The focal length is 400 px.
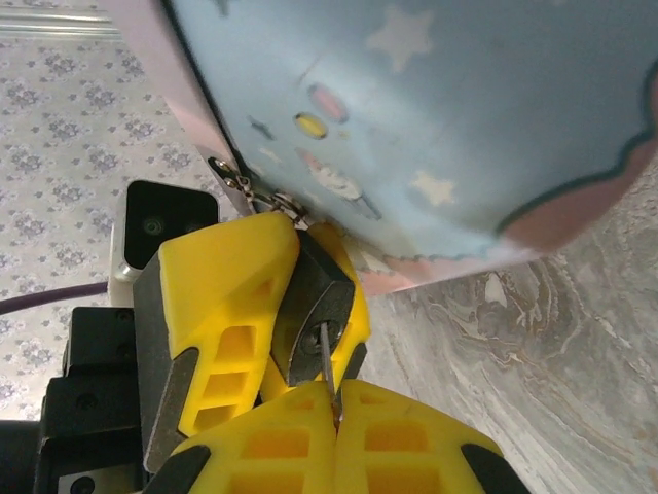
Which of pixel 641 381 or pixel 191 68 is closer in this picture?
pixel 191 68

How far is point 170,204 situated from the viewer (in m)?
0.18

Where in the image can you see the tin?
(464, 124)

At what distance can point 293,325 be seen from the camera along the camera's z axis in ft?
0.33

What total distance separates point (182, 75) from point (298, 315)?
0.06 m

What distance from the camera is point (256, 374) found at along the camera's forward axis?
0.346 ft

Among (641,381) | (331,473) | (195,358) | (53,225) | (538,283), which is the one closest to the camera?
(331,473)

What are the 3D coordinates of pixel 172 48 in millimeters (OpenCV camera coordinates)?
(-27, -34, 69)

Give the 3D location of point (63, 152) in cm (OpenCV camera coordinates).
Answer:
(-48.8, -17.3, 72.5)

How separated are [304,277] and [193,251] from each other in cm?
3.0

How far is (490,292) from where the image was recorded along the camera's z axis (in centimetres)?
23.0

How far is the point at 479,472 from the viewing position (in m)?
0.06

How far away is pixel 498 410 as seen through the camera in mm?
229

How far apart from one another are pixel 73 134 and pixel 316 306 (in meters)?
0.82

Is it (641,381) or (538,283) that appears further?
(538,283)

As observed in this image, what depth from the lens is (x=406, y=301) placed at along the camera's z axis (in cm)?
37.8

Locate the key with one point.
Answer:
(325, 359)

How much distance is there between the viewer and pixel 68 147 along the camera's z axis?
0.73 m

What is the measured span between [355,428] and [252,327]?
1.66 inches

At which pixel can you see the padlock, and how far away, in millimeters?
(315, 304), 95 millimeters
